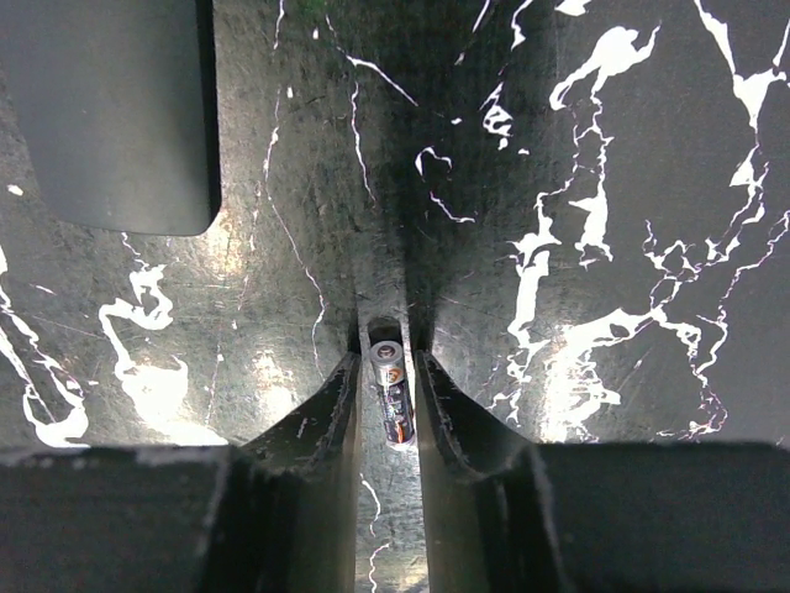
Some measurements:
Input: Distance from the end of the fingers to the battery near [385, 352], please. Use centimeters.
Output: 0.7 cm
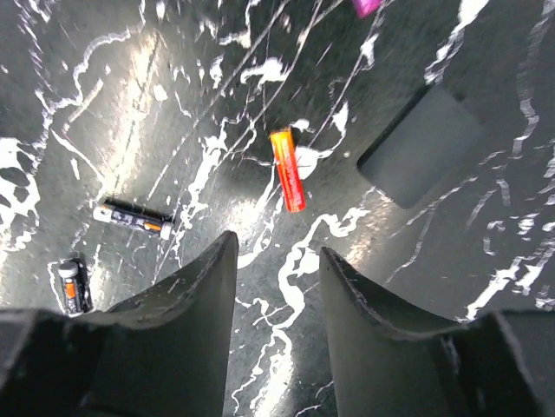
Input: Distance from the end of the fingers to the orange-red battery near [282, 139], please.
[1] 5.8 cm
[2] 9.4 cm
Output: 1
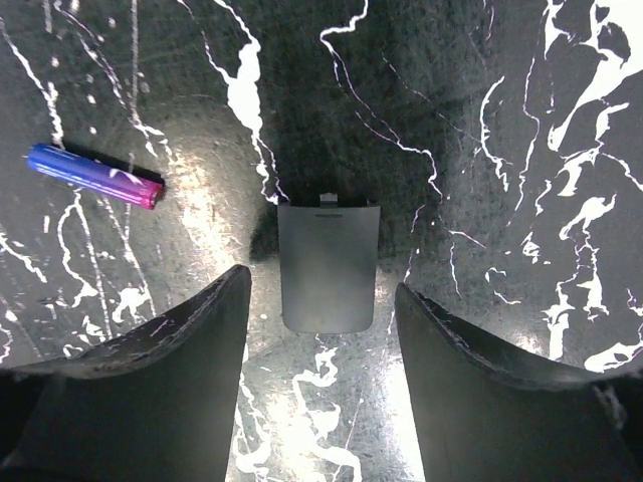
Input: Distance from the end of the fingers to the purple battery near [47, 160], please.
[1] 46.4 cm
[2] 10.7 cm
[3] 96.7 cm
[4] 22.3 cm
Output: 2
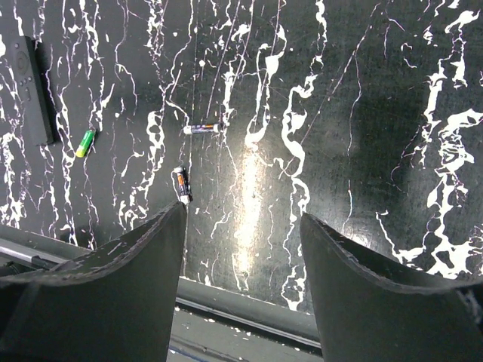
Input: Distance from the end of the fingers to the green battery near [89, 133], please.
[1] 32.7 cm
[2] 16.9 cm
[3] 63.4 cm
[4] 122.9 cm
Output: 1
